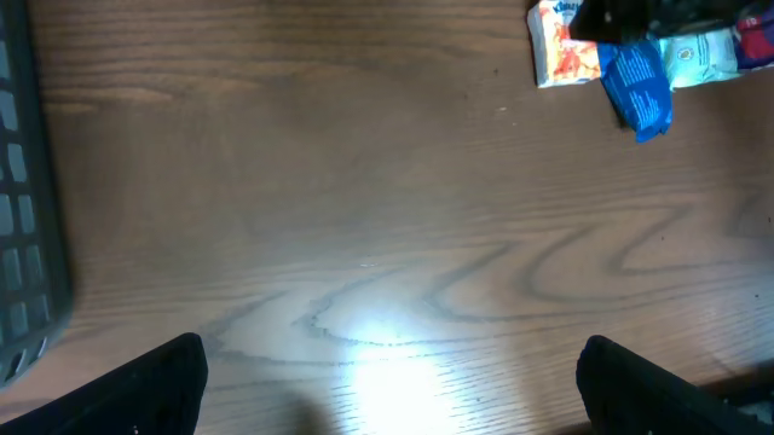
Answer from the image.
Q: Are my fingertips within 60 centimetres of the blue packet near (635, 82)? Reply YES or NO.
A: YES
